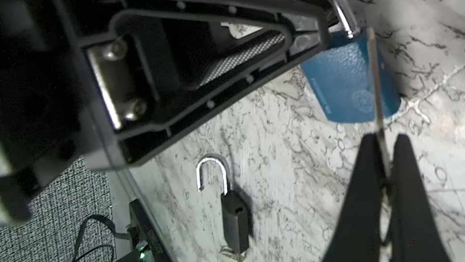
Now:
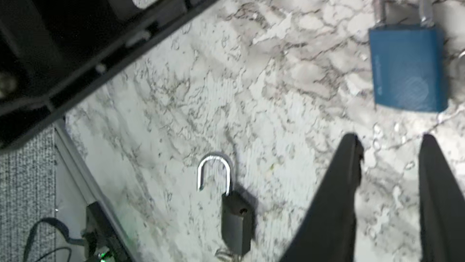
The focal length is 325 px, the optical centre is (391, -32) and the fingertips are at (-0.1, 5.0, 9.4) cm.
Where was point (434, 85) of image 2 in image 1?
[375, 89]
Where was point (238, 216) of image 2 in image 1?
[233, 215]
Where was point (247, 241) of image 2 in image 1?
[244, 239]
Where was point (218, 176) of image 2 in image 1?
[219, 176]
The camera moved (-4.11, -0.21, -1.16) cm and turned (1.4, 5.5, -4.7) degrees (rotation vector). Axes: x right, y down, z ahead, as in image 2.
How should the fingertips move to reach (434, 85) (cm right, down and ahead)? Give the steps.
Match in image 1: (375, 89)
Lens distortion: small
Without the rotation = (375, 89) rotated by (-1.4, -5.5, 4.7) degrees = (333, 96)
Disparity in x = 333 - 434 = -101 px
Pixels from centre = 333 - 391 = -58 px
Depth = (focal length · move right - pixels from centre · move ahead) / disparity = (325 · (-4.11) - (-58) · (-1.16)) / (-101) = (-1335.75 - 67.28) / (-101) = -1403.03 / (-101) = 13.9 cm
Right of the camera ≈ 1.9 cm
Down from the camera ≈ 4.7 cm
Offset = (right, down, depth) - fingertips = (1.9, 4.7, 13.9) - (-0.1, 5.0, 9.4) = (2.0, -0.3, 4.5) cm
Between the fingers? no
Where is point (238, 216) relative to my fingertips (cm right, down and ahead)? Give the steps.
Match in image 1: (233, 215)
Lens distortion: small
Without the rotation = (233, 215) rotated by (-1.4, -5.5, 4.7) degrees = (167, 226)
Disparity in x = 167 - 238 = -71 px
Pixels from centre = 167 - 391 = -224 px
Depth = (focal length · move right - pixels from centre · move ahead) / disparity = (325 · (-4.11) - (-224) · (-1.16)) / (-71) = (-1335.75 - 259.84) / (-71) = -1595.59 / (-71) = 22.5 cm
Right of the camera ≈ -10.6 cm
Down from the camera ≈ 16.1 cm
Offset = (right, down, depth) - fingertips = (-10.6, 16.1, 22.5) - (-0.1, 5.0, 9.4) = (-10.5, 11.1, 13.1) cm
Between the fingers? no
